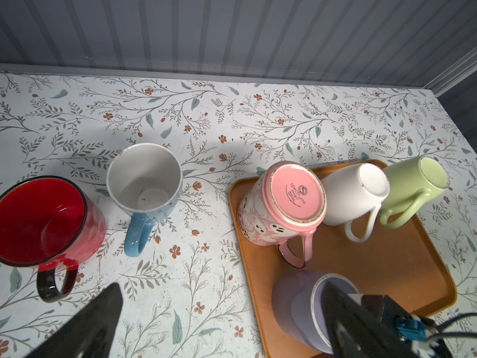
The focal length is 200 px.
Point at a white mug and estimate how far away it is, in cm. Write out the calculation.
Position in the image: (357, 187)
Endpoints: (338, 225), (365, 162)
Size in the image = sqrt((365 - 338)**2 + (225 - 162)**2) = 69 px
True size ~ 10.8 cm
Depth = focal length * true size / size in the image = 200 * 10.8 / 69 = 31.3 cm
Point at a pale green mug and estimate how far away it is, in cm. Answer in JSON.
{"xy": [418, 178], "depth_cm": 31.9}
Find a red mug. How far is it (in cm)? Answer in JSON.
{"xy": [45, 223], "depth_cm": 26.7}
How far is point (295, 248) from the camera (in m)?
0.334
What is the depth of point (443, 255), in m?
0.394
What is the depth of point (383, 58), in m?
0.525
